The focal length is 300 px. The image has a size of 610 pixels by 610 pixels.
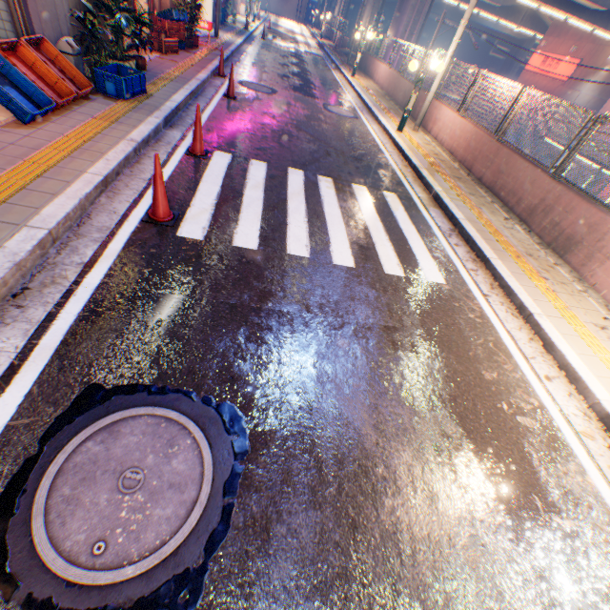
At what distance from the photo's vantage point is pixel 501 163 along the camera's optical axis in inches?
316

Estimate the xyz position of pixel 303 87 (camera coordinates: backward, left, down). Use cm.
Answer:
(-1358, 6, -970)

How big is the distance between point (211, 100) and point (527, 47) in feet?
222

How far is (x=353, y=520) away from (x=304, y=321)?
6.29 feet

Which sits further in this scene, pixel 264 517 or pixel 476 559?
pixel 476 559

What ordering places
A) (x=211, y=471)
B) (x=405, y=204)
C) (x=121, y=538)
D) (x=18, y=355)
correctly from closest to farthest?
1. (x=121, y=538)
2. (x=211, y=471)
3. (x=18, y=355)
4. (x=405, y=204)

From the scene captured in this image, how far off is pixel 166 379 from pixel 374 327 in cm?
235

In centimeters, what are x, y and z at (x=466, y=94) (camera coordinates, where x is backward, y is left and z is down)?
(-988, -523, -680)

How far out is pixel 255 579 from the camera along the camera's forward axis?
1872 mm

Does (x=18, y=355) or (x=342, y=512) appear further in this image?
(x=18, y=355)

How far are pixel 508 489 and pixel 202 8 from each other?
54.4 ft

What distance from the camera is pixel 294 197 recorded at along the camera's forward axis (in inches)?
223

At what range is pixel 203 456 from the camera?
2.27 meters

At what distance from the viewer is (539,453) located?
3.05 meters

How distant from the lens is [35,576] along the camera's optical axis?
1.66 m

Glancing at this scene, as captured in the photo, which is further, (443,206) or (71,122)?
(443,206)

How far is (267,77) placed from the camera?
13031 mm

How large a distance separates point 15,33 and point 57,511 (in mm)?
7951

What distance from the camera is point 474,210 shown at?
706 centimetres

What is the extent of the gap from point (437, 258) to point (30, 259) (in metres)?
5.60

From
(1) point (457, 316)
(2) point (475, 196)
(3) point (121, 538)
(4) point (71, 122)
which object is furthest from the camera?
(2) point (475, 196)

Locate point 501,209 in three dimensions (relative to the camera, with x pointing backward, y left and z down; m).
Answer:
(-7.59, -4.90, -2.38)

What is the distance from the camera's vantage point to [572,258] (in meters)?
5.94
